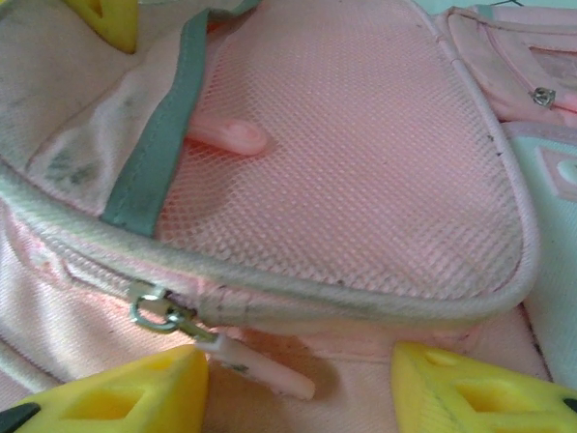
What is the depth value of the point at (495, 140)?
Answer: Close to 11.9 centimetres.
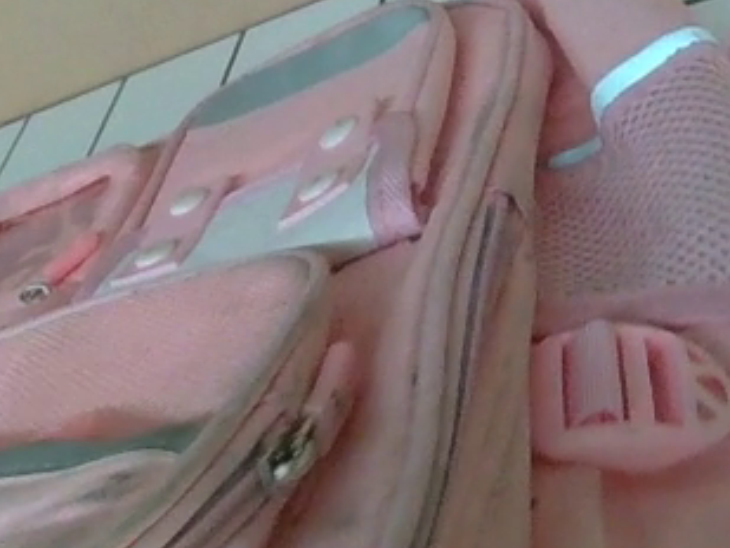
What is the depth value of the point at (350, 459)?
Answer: Close to 18.4 centimetres.
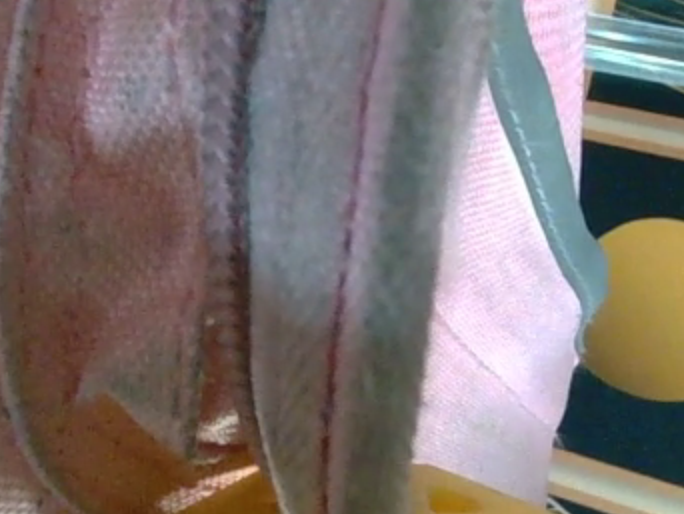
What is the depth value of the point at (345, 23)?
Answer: Close to 5.9 centimetres.
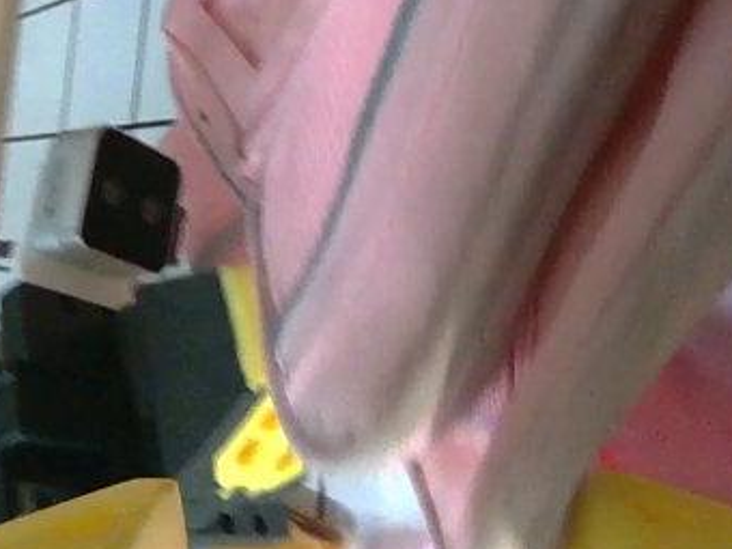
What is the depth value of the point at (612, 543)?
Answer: Close to 7.8 centimetres.
